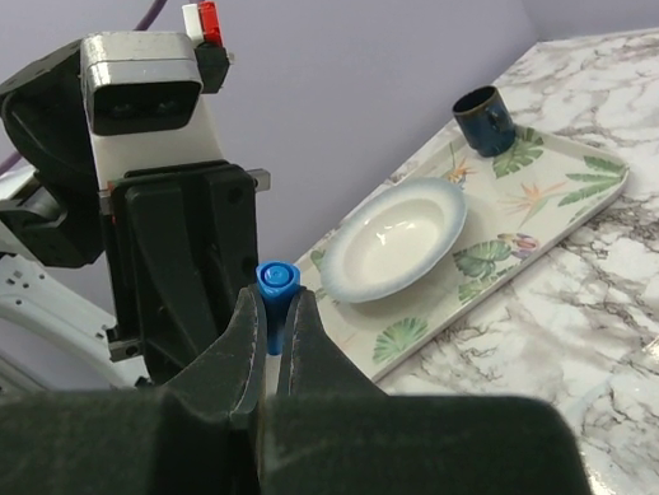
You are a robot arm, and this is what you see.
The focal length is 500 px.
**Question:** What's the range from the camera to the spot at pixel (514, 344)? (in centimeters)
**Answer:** About 47.2 cm from the camera.

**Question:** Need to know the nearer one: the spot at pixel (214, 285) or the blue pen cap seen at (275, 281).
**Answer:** That's the blue pen cap seen at (275, 281).

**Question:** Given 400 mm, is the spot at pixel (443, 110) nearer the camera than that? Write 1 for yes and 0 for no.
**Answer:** 0

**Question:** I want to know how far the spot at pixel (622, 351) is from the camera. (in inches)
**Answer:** Somewhere near 16.0 in.

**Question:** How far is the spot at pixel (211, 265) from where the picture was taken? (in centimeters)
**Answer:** That's 21.9 cm.

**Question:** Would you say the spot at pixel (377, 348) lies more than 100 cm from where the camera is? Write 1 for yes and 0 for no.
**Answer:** 0

